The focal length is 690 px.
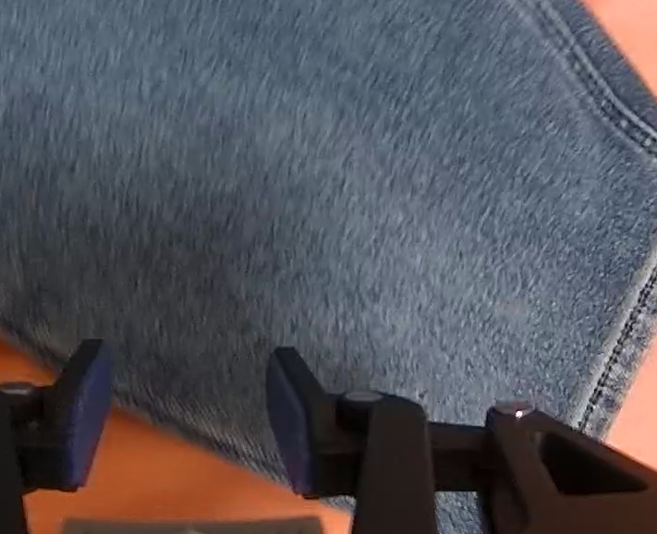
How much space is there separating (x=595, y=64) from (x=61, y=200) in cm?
14.2

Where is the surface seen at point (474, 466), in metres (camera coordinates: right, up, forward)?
(0.021, -0.028, 0.094)

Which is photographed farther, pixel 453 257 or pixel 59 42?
pixel 453 257

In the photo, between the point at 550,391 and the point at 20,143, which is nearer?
the point at 20,143

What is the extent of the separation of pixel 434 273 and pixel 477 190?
2.3 centimetres

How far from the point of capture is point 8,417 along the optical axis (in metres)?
0.083

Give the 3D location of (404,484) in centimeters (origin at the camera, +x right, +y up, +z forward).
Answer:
(0.9, -2.5, 7.6)

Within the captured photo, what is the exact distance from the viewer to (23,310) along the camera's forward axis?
0.142m

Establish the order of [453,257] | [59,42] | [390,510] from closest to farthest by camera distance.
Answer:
1. [390,510]
2. [59,42]
3. [453,257]

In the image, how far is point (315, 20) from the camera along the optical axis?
154 millimetres

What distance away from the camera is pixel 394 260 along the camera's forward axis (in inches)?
6.39

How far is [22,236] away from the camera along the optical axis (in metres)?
0.141

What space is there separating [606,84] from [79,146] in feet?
0.455

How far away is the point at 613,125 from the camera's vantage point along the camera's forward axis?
0.584 ft

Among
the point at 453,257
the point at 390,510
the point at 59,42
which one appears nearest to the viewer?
the point at 390,510

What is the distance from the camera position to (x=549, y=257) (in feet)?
0.567

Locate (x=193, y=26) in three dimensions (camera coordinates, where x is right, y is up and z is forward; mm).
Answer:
(-29, 54, 146)

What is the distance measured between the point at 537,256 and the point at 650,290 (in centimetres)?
4.0

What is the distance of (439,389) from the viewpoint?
167 millimetres

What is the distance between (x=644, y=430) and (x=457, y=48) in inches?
4.76

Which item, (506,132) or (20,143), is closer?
(20,143)

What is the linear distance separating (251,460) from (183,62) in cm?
9.2

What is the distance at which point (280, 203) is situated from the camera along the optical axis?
15.5 centimetres
